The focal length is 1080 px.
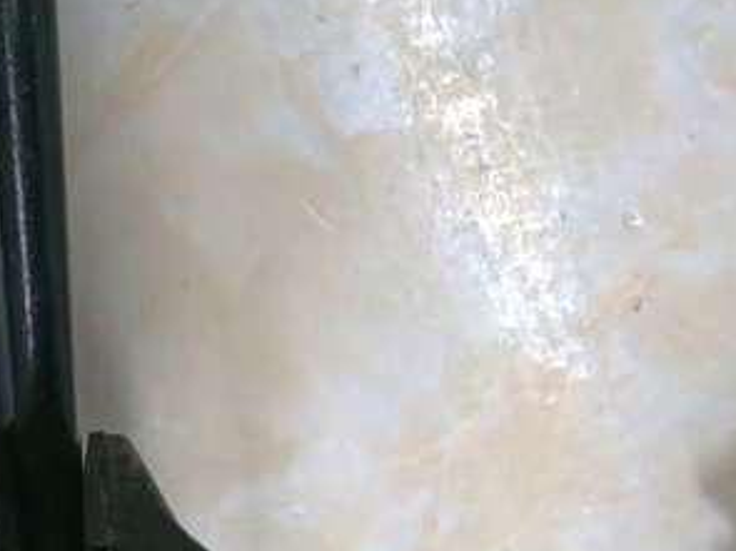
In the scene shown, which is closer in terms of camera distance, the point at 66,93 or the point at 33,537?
the point at 33,537

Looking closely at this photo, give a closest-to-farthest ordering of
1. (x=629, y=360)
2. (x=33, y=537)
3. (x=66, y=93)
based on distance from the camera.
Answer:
(x=33, y=537) < (x=66, y=93) < (x=629, y=360)

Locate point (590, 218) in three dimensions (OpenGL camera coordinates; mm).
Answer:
(35, 9, -193)

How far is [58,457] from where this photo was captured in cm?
12.6

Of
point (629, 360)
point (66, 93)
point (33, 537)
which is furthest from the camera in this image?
point (629, 360)

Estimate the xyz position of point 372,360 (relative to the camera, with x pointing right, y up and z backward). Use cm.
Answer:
(0.0, -1.5, -19.4)

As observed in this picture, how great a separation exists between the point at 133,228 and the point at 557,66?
73 millimetres

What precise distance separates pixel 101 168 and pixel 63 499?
0.074m

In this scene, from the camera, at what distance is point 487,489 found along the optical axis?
20.4 cm

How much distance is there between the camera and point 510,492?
205 mm

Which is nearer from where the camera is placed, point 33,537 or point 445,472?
point 33,537

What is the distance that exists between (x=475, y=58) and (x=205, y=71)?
43 mm

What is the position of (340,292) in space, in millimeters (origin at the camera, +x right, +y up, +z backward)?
(-6, -3, -189)

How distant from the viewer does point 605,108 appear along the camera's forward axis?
0.188 m

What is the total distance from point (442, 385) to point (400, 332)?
0.49 inches

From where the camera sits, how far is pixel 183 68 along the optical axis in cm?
17.4

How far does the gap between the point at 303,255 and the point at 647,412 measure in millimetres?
67

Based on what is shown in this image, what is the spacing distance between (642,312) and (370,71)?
6.3cm

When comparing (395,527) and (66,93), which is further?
(395,527)

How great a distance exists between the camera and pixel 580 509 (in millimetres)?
208

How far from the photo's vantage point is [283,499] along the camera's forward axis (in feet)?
0.652

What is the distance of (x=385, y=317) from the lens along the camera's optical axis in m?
0.192

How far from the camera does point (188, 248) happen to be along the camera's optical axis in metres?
0.183
